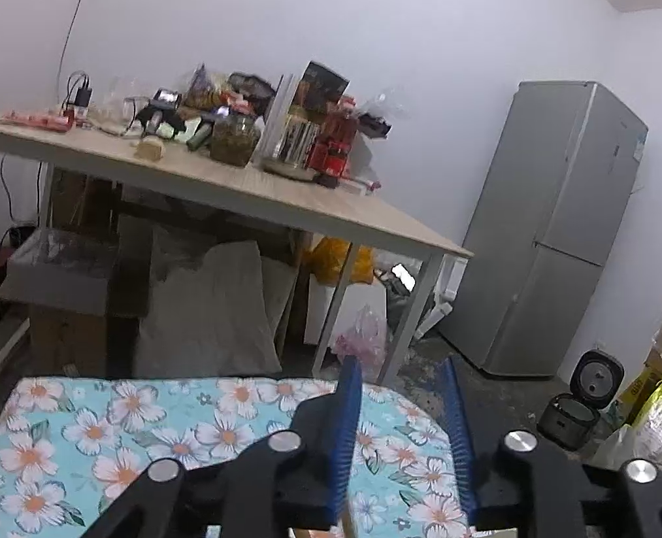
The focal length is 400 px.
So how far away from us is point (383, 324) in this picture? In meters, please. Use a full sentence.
The camera is separated from point (383, 324) by 1.728 m.
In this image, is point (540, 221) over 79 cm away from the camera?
yes
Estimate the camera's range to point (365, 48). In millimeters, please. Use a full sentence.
Along the camera's viewing axis, point (365, 48) is 1868 mm out.
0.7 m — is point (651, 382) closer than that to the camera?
no
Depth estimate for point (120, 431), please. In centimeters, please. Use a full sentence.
Along the camera's viewing axis, point (120, 431) is 37.2 cm out.
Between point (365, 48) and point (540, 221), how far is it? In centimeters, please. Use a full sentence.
The Euclidean distance from point (540, 221) to point (365, 48) measures 126.8 cm.
